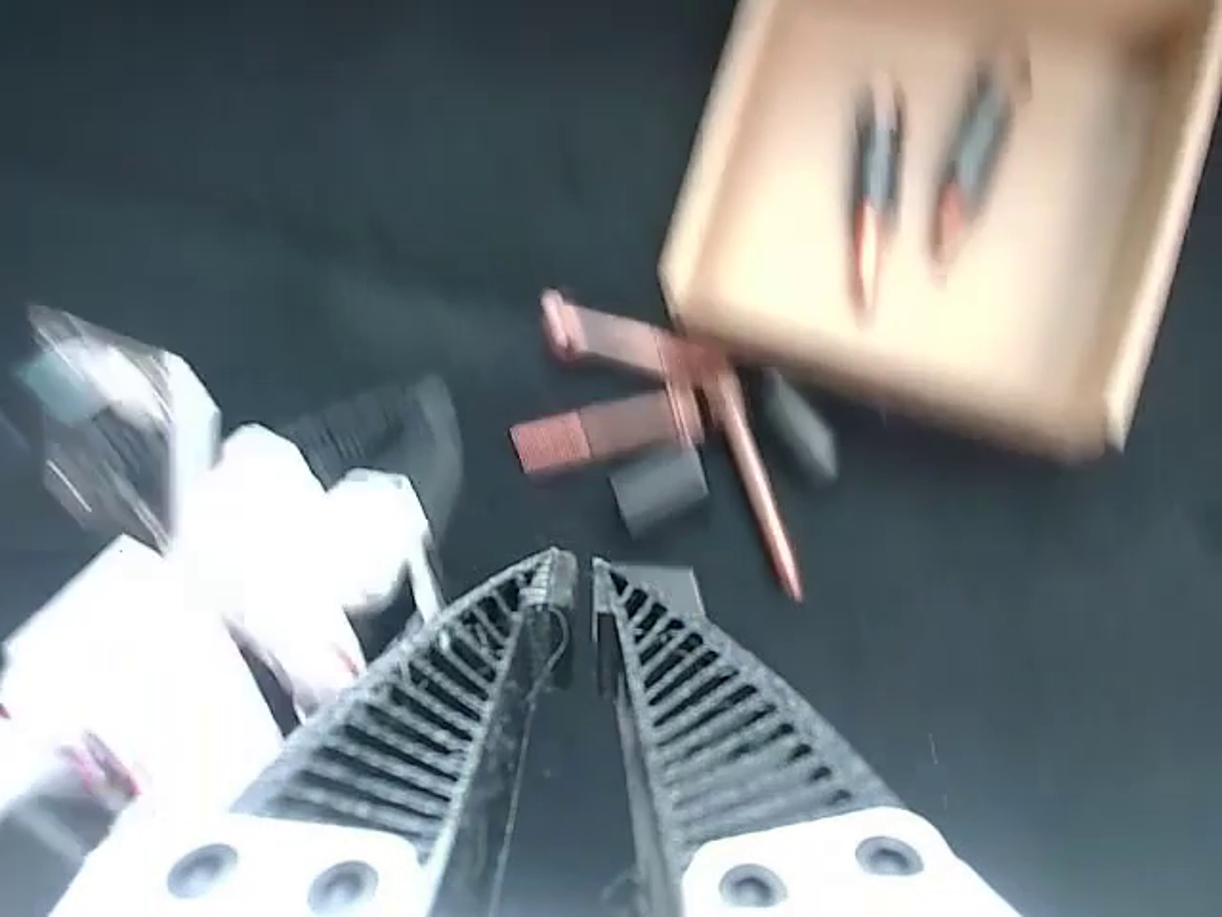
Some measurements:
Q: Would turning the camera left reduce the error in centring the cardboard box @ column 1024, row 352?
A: No.
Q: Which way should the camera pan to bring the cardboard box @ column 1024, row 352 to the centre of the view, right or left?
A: Right.
